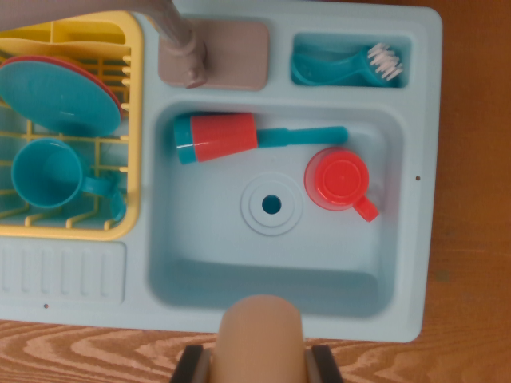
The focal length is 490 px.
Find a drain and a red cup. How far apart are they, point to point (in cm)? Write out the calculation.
Drain: pixel (272, 199), depth ≈ 45.5 cm
Red cup: pixel (336, 171), depth ≈ 40.6 cm
Gap across the image ≈ 5.7 cm
Depth gap = 45.5 − 40.6 = 4.9 cm
Distance = √(gap across the image² + depth gap²) = √(5.7² + 4.9²) = 7.5 cm
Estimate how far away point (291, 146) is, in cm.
44.9
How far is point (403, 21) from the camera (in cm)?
37.8
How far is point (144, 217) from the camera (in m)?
0.396
